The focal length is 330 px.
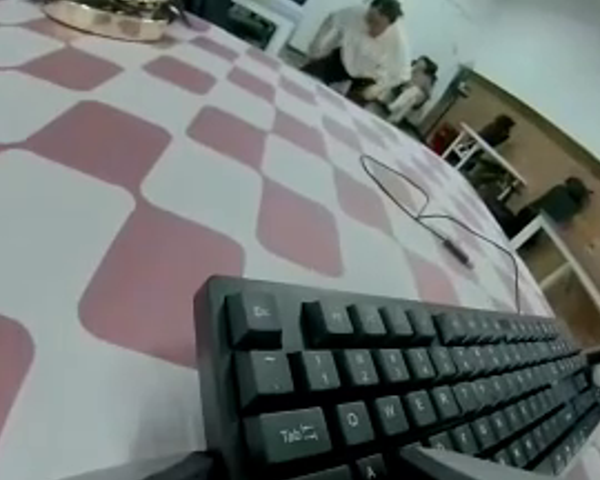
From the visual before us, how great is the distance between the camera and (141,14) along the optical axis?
0.35 metres

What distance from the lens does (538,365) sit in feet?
0.63

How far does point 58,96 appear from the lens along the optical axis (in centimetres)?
21.2

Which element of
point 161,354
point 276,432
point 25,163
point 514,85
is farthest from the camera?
point 514,85

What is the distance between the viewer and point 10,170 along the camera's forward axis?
14.8 cm

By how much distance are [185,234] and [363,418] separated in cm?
13.2

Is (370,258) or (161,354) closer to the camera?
(161,354)

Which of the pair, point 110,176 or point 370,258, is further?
point 370,258

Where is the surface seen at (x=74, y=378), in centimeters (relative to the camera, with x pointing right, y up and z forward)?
(-8.1, -4.8, 10.2)

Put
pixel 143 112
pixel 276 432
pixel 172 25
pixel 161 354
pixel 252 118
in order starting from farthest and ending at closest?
pixel 172 25 > pixel 252 118 > pixel 143 112 > pixel 161 354 > pixel 276 432

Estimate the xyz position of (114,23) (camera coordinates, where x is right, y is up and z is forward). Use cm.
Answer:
(-20.2, 24.3, 32.2)

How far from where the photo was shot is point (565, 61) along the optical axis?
326.2 centimetres

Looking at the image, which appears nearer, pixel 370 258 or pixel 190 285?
pixel 190 285

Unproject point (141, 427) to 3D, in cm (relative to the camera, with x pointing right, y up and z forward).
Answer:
(-5.7, -6.5, 10.2)

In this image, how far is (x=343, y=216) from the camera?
0.29m

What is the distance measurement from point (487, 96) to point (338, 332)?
17.981 ft

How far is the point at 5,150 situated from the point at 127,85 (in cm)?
14.1

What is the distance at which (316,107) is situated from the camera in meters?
0.51

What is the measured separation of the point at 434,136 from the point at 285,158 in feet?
16.51

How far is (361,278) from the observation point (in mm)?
239

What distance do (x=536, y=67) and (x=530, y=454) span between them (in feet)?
16.88

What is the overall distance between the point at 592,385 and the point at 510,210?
3722mm

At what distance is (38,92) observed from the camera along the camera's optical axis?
0.20 metres
